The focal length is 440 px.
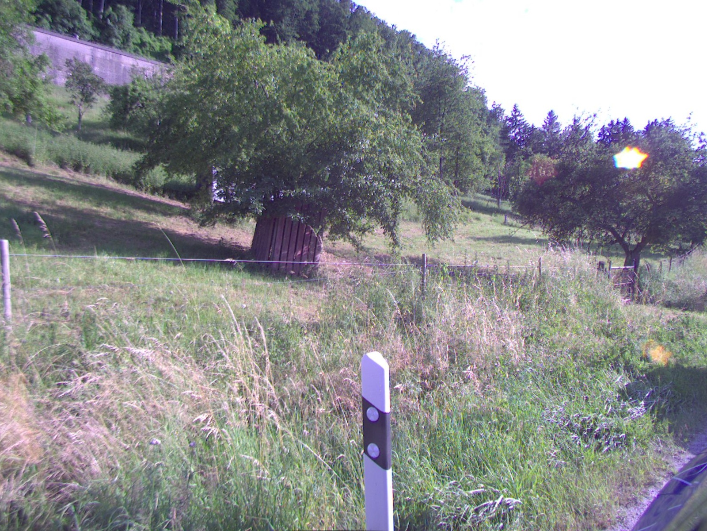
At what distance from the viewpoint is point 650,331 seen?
7385mm

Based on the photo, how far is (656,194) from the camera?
1936 centimetres

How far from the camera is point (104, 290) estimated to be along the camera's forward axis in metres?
5.70

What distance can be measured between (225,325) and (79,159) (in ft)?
72.5

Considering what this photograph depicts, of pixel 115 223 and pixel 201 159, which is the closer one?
pixel 201 159

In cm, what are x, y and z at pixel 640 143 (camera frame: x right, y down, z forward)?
(1127, -460, 1769)

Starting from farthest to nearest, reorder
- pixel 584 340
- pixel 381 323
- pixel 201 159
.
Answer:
pixel 201 159 → pixel 584 340 → pixel 381 323

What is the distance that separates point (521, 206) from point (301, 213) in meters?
14.1

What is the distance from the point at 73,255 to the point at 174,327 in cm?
346

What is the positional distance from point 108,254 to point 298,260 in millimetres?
4307

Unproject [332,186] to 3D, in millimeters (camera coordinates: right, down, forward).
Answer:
(-494, -1786, 10292)

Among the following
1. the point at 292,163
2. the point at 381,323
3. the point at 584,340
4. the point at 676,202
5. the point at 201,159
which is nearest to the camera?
the point at 381,323

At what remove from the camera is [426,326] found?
6.42m

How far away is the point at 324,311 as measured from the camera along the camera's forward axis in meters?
5.28

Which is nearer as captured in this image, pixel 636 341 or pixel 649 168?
pixel 636 341

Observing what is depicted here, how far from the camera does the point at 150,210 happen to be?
1516 cm

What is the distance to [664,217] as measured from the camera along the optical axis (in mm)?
17777

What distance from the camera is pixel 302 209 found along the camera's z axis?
1076 cm

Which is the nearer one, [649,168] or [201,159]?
[201,159]

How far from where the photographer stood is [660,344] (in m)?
6.75

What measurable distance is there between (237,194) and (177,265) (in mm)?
1792

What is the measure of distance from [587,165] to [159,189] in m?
21.1

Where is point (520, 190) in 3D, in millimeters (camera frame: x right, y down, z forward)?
(7701, -3342, 20592)
